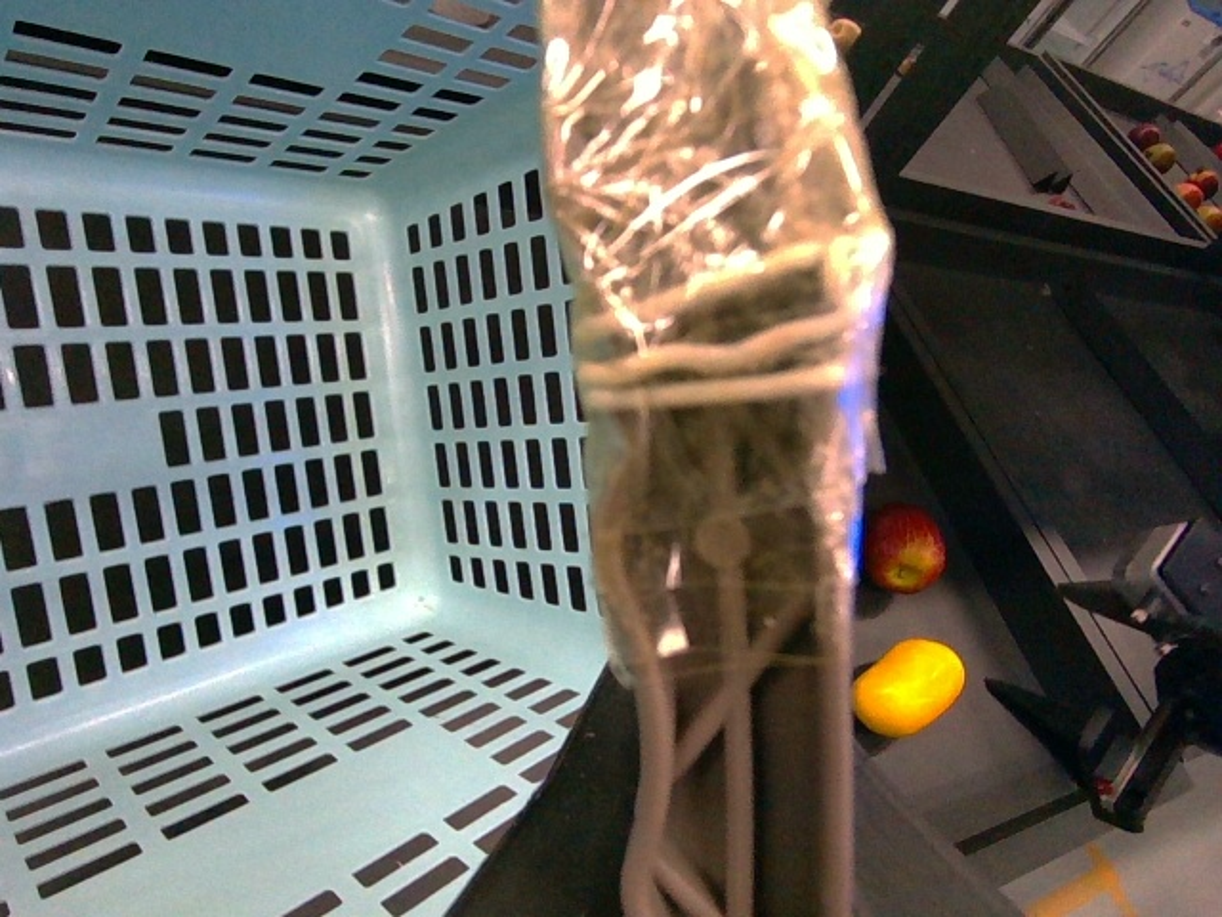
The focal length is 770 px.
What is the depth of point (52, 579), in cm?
27.5
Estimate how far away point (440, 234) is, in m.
0.33
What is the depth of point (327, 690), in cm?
30.9
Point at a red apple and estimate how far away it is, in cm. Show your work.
Location: (905, 549)
Opposite edges: (905, 505), (905, 593)
Span in pixels = 593 − 505 = 88 px
True span ≈ 8.9 cm
Distance from the camera = focal length × true span ÷ span in pixels = 770 × 8.9 ÷ 88 = 77.9 cm
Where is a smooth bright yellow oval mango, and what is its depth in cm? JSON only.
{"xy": [919, 679], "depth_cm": 63.4}
